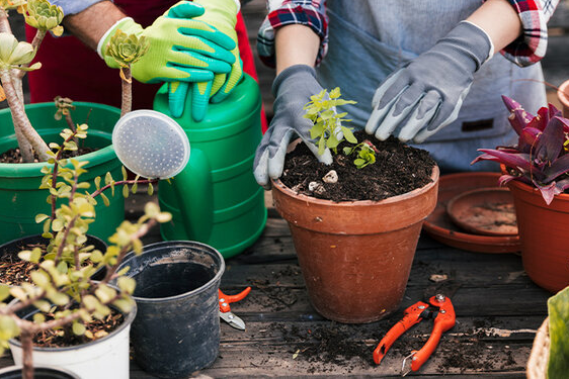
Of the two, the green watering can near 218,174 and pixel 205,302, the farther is the green watering can near 218,174.
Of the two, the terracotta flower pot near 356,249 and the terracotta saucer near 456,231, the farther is the terracotta saucer.
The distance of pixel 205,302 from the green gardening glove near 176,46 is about 0.42 meters.
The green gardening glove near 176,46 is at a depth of 1.41 meters.
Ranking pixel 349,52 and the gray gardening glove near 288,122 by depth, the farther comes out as pixel 349,52.
